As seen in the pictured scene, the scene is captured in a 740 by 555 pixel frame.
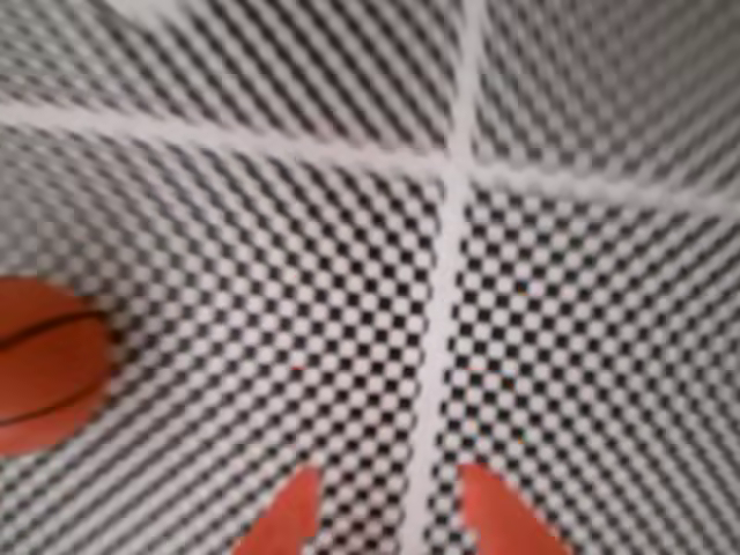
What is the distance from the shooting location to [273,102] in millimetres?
172

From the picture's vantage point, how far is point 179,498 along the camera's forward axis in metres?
0.185

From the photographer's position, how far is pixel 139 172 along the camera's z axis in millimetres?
175

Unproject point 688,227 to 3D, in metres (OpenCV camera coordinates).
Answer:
(0.145, -0.025, 0.181)

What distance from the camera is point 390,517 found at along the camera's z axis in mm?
185

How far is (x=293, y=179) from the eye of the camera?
183 mm

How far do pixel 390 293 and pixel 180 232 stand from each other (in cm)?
9.8

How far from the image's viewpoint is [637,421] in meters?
0.186

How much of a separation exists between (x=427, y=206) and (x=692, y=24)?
14.4 cm

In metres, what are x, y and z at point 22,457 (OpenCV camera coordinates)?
(-0.156, 0.079, 0.178)

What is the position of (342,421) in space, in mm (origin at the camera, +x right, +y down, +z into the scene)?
(-12, 67, 194)

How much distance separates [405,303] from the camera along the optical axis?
7.12 inches

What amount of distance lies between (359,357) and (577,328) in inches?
4.17

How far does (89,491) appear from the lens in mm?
180

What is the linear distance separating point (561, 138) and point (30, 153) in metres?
0.228

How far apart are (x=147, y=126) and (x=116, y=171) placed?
0.024 meters

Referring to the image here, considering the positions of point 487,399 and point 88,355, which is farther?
point 487,399

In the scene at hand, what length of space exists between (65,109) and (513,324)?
0.719ft

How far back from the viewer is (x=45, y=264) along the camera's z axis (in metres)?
0.172
